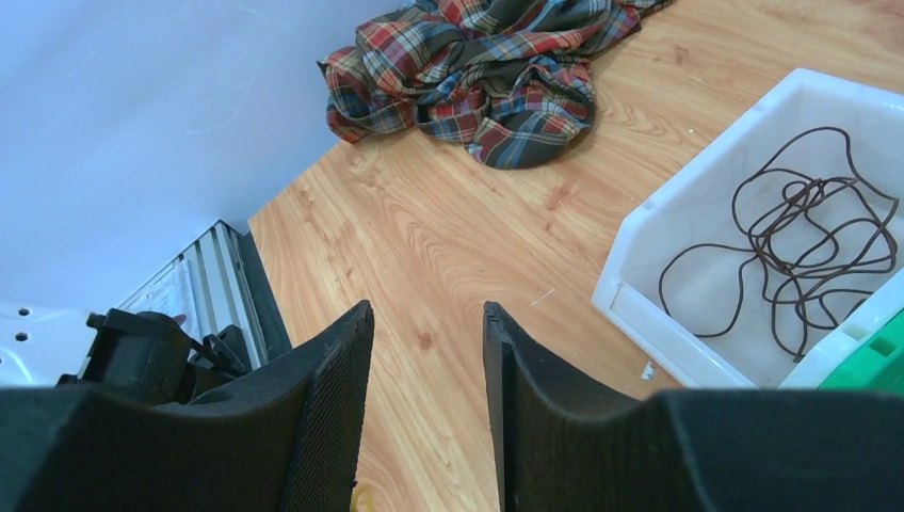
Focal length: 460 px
Is the white plastic bin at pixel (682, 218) beyond where the jaws end up after a 30 cm advance along their pointing direction? (yes/no)
No
Figure out whether the white plastic bin lies left or right of the hand. Reply in plain English.
For the white plastic bin, it's right.
